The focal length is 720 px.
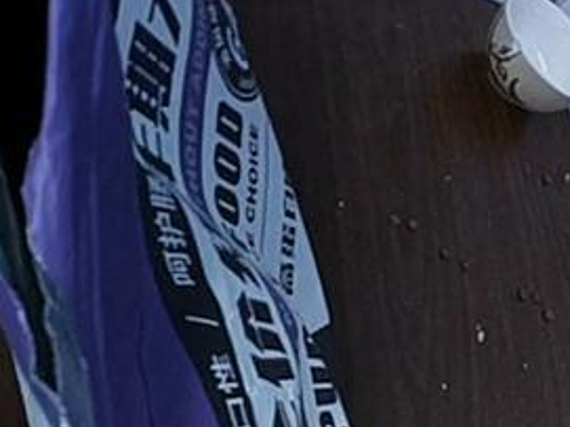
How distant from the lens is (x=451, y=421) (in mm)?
462

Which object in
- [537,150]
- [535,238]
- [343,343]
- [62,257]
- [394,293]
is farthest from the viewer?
[537,150]

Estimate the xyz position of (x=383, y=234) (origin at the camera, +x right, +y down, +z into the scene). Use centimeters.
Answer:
(6.9, 1.5, 49.9)

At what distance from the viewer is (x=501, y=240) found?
557 millimetres

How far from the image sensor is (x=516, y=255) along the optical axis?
1.830 ft

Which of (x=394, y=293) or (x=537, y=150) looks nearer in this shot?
(x=394, y=293)

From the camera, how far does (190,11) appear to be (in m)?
0.22

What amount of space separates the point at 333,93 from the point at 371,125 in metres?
0.04

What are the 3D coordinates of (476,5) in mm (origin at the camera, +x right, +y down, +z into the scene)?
(196, -205, 682)

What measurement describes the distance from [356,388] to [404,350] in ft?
0.16

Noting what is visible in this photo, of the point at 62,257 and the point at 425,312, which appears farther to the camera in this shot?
the point at 425,312

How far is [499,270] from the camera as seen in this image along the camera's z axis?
54.2 centimetres

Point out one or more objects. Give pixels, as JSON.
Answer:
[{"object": "bag", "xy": [177, 217]}]

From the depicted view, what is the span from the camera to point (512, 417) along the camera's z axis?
1.604 feet

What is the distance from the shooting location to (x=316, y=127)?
509mm

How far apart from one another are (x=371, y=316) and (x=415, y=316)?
37mm

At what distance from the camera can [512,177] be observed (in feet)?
1.95

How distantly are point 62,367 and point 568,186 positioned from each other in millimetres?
623
